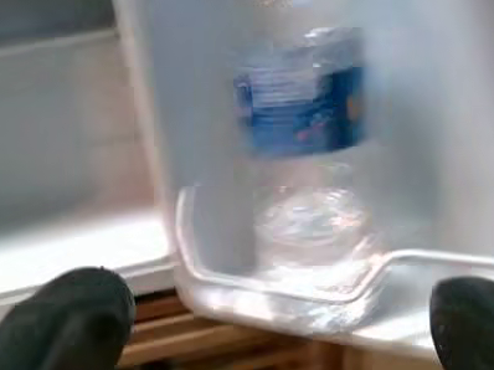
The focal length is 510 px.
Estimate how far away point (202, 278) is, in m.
0.31
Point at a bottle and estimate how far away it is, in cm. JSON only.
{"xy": [300, 68], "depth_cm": 22.5}
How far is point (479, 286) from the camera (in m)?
0.09
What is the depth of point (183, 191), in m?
0.31
